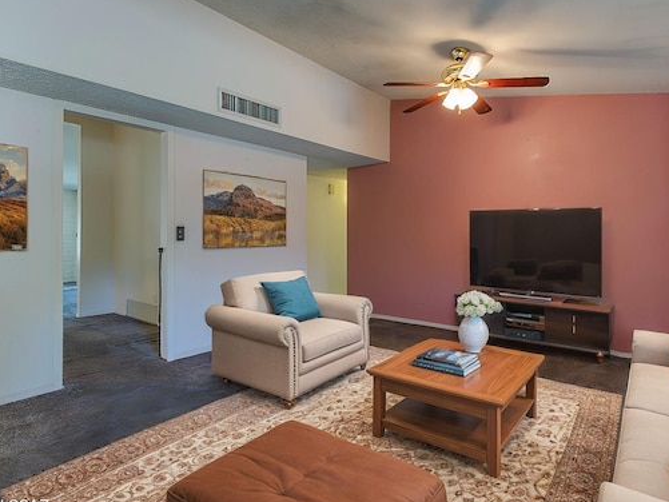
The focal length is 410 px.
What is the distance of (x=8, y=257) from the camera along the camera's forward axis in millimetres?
3116

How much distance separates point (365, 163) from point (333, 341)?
129 inches

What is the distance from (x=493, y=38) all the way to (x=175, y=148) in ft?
9.76

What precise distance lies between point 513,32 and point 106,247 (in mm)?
5881

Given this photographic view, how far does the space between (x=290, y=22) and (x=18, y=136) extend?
221 centimetres

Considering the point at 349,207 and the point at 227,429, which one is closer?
the point at 227,429

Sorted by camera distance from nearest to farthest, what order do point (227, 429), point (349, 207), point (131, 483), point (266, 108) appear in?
point (131, 483), point (227, 429), point (266, 108), point (349, 207)

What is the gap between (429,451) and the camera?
2294 millimetres

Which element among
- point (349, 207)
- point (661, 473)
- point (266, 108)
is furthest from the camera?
point (349, 207)

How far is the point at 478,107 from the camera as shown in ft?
11.7

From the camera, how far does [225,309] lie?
10.7 feet

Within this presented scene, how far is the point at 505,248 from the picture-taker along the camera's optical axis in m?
4.54

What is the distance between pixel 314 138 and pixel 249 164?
81 centimetres

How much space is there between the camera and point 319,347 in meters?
3.04

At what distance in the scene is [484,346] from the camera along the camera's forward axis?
2763 mm

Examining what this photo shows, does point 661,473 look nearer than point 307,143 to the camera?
Yes

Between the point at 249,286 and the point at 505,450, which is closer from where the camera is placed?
the point at 505,450

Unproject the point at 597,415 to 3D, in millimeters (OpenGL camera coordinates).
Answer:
(1775, -1111, -2676)

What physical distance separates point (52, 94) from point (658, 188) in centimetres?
534

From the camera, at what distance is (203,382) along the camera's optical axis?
3.45m

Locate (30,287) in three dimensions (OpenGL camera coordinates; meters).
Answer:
(-2.25, -0.27, -3.22)

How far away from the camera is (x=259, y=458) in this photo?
1579mm

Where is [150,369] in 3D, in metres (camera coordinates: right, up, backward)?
(-1.62, -1.05, -3.78)
